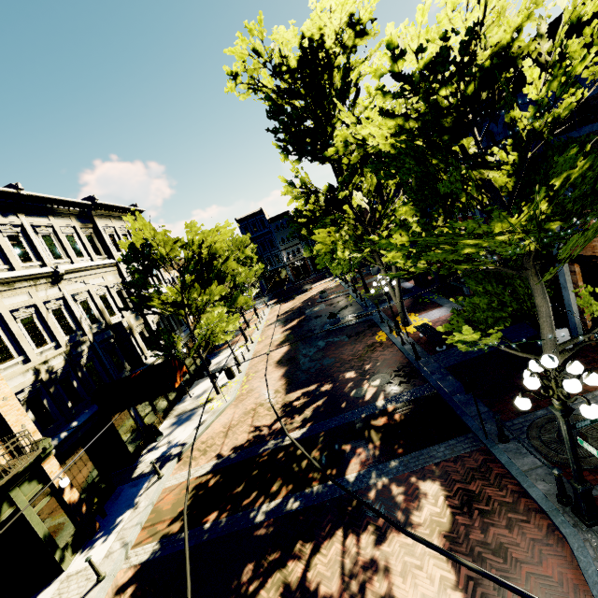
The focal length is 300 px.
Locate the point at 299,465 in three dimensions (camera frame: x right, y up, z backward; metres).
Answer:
(0.02, -5.94, -10.65)

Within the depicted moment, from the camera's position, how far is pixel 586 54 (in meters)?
4.79

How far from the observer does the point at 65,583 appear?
9.59 metres

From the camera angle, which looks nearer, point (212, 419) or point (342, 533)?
point (342, 533)

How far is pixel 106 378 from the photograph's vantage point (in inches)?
616

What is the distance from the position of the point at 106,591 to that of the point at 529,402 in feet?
40.8

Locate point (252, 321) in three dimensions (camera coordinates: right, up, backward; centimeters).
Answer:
(-560, -277, -3619)

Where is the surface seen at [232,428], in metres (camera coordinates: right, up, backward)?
(-3.33, -6.45, -14.90)

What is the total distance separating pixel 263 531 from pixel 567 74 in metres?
12.4

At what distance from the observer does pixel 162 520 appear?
10742mm

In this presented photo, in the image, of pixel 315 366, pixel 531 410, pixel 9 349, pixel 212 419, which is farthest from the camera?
pixel 315 366

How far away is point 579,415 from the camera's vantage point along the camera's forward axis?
8102 millimetres

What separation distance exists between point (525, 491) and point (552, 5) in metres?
9.37

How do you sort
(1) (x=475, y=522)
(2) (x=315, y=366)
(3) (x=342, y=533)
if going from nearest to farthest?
(1) (x=475, y=522) < (3) (x=342, y=533) < (2) (x=315, y=366)

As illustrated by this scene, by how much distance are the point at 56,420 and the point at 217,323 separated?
26.0ft

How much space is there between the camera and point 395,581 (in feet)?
20.8

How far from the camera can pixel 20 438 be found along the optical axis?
33.3ft

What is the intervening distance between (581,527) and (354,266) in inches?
481

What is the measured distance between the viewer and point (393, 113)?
5527 millimetres

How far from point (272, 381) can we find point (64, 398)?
33.0 feet

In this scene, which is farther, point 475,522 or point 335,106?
point 335,106

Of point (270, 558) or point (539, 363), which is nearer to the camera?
point (539, 363)

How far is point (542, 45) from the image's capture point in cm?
486
